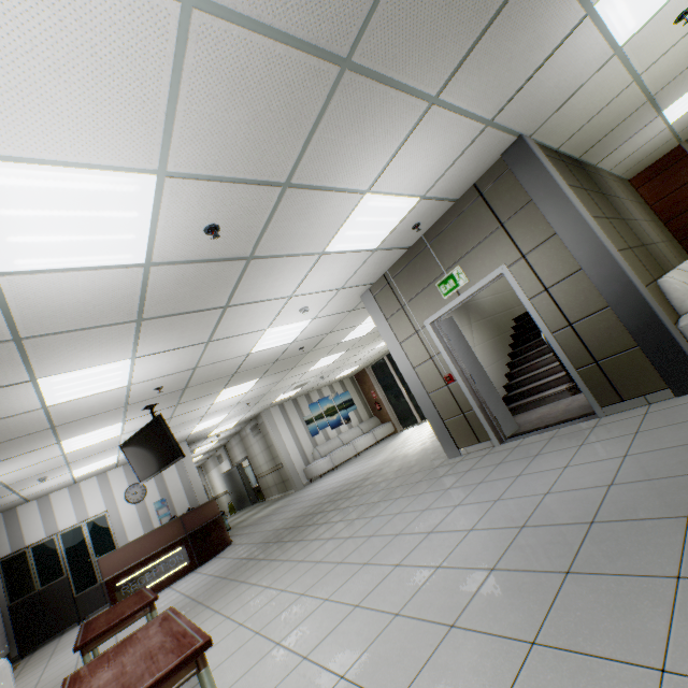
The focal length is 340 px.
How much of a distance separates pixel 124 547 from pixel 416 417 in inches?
423

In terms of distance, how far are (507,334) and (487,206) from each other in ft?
15.5

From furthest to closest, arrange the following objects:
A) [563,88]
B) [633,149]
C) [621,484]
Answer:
[633,149], [563,88], [621,484]

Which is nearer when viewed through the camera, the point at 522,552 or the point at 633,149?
the point at 522,552

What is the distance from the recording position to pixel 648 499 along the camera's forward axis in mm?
2162

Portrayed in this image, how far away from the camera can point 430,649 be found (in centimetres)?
186

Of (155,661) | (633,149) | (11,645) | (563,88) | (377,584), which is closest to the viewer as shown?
(155,661)

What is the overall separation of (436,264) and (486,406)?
90.3 inches

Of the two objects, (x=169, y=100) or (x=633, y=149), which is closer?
(x=169, y=100)

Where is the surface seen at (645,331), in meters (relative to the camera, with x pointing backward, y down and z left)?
(-3.57, -0.13, -3.13)

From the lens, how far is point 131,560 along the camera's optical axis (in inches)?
279

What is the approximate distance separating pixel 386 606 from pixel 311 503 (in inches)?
255

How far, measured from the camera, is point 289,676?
224cm

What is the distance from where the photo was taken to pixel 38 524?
9.02 metres

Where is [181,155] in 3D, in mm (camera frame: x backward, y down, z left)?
(-2270, -1245, 1074)

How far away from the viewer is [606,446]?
321 cm

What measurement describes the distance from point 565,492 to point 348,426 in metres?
13.0

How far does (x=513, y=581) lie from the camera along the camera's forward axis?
6.75 ft

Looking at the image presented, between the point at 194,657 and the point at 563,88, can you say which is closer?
the point at 194,657

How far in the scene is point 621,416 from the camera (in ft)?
12.3

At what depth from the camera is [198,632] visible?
2182 millimetres

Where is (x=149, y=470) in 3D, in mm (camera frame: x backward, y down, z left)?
(-6344, 2329, 3578)

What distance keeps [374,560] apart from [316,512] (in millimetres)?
4098
